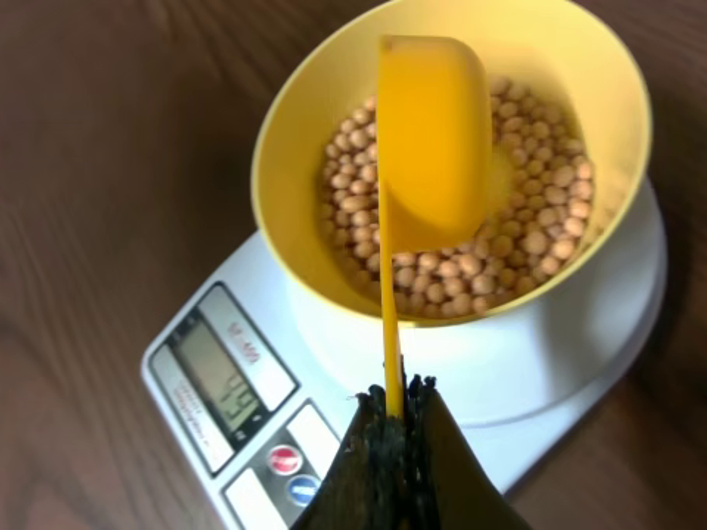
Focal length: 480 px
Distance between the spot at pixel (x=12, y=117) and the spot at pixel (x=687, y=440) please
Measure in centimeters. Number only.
46.2
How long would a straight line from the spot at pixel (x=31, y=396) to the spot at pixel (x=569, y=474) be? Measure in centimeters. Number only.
27.5
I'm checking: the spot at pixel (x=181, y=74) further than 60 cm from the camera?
no
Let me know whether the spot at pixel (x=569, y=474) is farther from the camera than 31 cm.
no
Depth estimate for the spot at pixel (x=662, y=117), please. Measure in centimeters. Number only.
20.2
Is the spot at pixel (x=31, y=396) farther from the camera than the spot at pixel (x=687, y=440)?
yes
